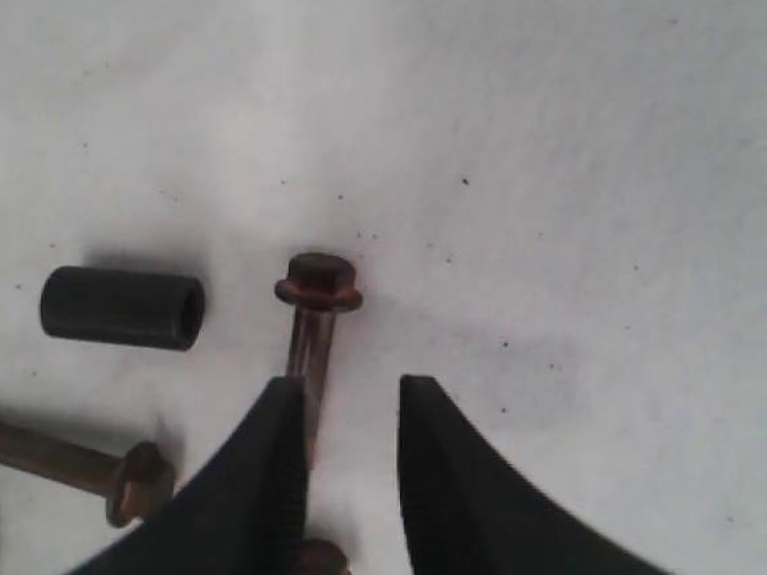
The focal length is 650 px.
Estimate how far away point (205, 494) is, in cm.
7.8
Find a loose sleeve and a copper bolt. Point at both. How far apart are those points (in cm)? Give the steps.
Loose sleeve: at (122, 306), depth ≈ 15.2 cm
Copper bolt: at (318, 309), depth ≈ 15.2 cm
Gap in the image plane ≈ 4.5 cm
Depth gap = 15.2 − 15.2 = 0.0 cm
Distance = √(gap in the image plane² + depth gap²) = √(4.5² + 0.0²) = 4.5 cm
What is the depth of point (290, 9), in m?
0.155
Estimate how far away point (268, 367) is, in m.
0.166
